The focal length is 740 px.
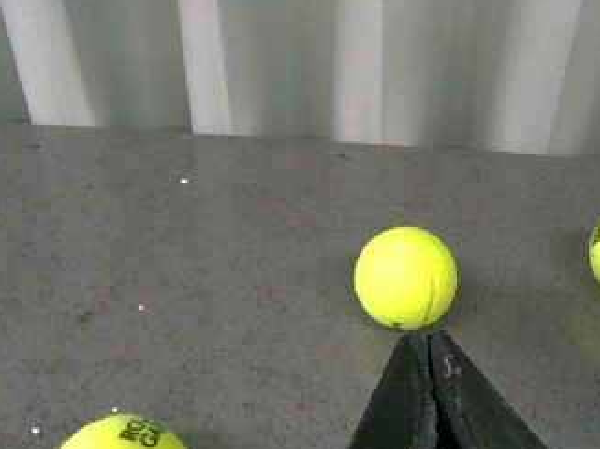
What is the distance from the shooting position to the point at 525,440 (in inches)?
3.01

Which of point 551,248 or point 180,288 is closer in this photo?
point 180,288

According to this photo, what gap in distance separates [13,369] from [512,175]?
0.434 metres

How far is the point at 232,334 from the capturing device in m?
0.482

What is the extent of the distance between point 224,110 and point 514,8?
0.272 m

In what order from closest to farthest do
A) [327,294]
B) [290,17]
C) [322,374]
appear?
1. [322,374]
2. [327,294]
3. [290,17]

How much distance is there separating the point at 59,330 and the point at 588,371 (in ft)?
1.114

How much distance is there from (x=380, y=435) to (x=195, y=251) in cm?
48.4

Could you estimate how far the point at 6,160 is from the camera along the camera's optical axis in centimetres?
65.7

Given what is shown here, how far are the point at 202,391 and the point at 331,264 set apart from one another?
0.146 meters

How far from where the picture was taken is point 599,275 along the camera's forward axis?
1.659 feet

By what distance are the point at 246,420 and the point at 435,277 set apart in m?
0.143

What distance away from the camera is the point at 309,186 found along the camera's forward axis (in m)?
0.630

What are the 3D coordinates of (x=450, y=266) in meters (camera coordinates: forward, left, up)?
(0.467, -0.097, -0.027)

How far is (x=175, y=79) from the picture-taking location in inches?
27.22

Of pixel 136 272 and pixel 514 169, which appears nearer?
pixel 136 272

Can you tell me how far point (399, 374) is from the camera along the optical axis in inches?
3.45

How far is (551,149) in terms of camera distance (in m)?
0.673

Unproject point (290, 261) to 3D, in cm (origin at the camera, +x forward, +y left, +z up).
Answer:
(54.3, 0.6, -2.7)

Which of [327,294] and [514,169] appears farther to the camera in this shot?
[514,169]

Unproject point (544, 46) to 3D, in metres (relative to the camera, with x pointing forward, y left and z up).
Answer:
(0.604, -0.206, 0.150)

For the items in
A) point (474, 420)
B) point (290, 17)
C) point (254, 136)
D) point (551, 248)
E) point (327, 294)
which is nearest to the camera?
point (474, 420)

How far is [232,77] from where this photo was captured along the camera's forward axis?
65.3 cm
